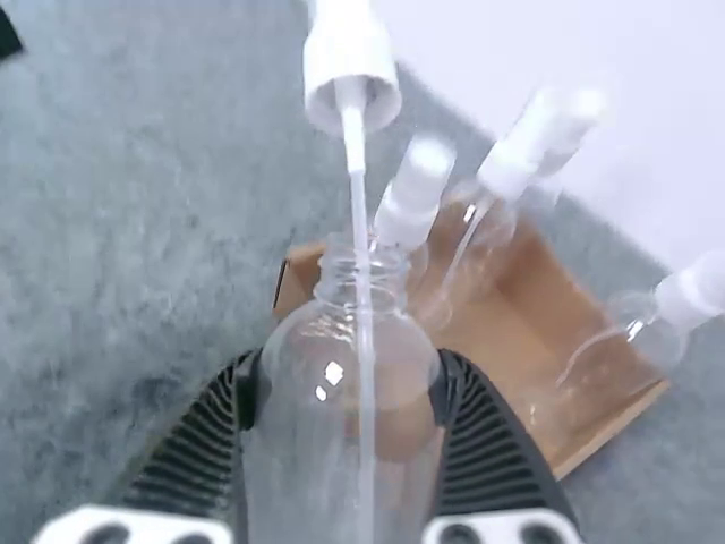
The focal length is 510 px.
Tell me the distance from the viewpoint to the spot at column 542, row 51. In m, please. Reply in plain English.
In this image, the depth of the spot at column 542, row 51 is roughly 0.481 m.
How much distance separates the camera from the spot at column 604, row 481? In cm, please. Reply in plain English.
In this image, the depth of the spot at column 604, row 481 is roughly 32.3 cm.
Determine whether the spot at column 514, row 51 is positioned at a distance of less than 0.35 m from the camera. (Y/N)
N
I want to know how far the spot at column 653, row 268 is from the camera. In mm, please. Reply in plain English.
The spot at column 653, row 268 appears at a camera distance of 510 mm.
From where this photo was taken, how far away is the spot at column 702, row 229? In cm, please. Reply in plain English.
From the lens, the spot at column 702, row 229 is about 47.3 cm away.
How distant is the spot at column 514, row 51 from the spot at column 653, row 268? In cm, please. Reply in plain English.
The spot at column 514, row 51 lies at a distance from the spot at column 653, row 268 of about 25.3 cm.
